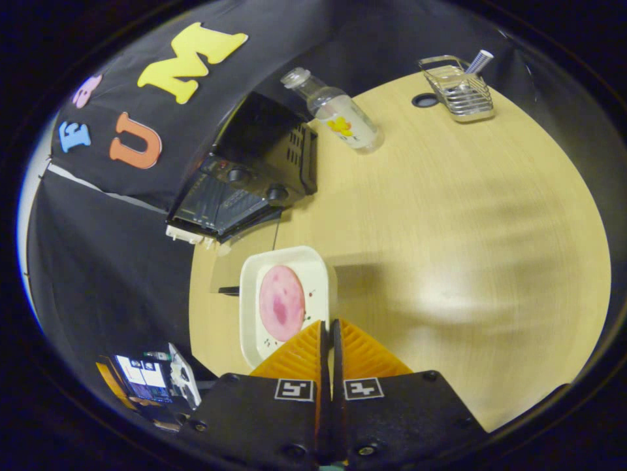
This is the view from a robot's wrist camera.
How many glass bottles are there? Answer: There is one glass bottle.
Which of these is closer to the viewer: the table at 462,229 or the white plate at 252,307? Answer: The table.
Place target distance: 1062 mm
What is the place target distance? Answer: The place target distance is 1062 mm.
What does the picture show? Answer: A gripper with orange fingers is over a wooden table holding a white tray with a pink oval item, a black toaster oven, a clear bottle and a metal rack.
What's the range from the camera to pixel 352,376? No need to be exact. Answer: 7 cm.
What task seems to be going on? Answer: Picking up the pink oval item
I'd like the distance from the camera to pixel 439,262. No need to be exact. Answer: 19 cm.
